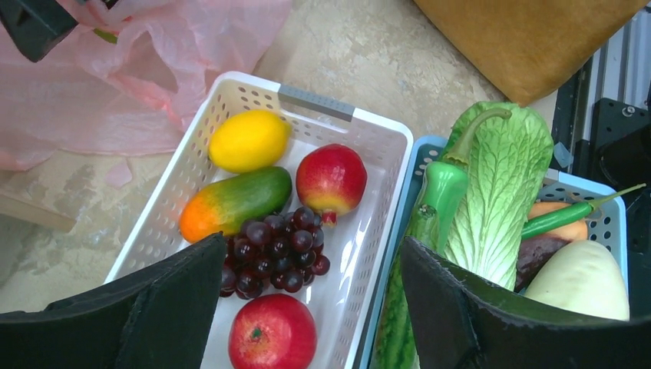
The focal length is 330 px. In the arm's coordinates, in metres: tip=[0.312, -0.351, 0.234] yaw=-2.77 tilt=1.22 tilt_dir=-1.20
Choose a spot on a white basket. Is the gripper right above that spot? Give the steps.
White basket: pixel (315, 102)
Going straight down, the gripper lands at: (319, 286)
Gap right in the picture: about -0.005 m
Gap up in the picture: about 0.168 m
Picture right, in the arm's axes = (cos(yaw), sin(yaw)) = (cos(-2.77), sin(-2.77)) = (-0.932, -0.363)
Picture up, in the arm's axes = (-sin(yaw), cos(yaw)) = (0.363, -0.932)
Move = gap right * picture right + gap up * picture up = -0.005 * (-0.932, -0.363) + 0.168 * (0.363, -0.932) = (0.066, -0.155) m
New position = tip + move = (0.312, -0.351) + (0.066, -0.155) = (0.378, -0.506) m
Length of the move = sqrt(0.066^2 + (-0.155)^2) = 0.168 m
Lined up (within 0.02 m)? 0.168 >= 0.02, so no
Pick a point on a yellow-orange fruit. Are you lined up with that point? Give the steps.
Yellow-orange fruit: pixel (246, 141)
Going straight down, the gripper lands at: (319, 286)
Gap right in the picture: about -0.074 m
Gap up in the picture: about 0.136 m
Picture right, in the arm's axes = (cos(yaw), sin(yaw)) = (cos(-2.77), sin(-2.77)) = (-0.932, -0.363)
Picture up, in the arm's axes = (-sin(yaw), cos(yaw)) = (0.363, -0.932)
Move = gap right * picture right + gap up * picture up = -0.074 * (-0.932, -0.363) + 0.136 * (0.363, -0.932) = (0.118, -0.100) m
New position = tip + move = (0.312, -0.351) + (0.118, -0.100) = (0.430, -0.451) m
Length of the move = sqrt(0.118^2 + (-0.100)^2) = 0.155 m
Lined up (within 0.02 m)? 0.155 >= 0.02, so no
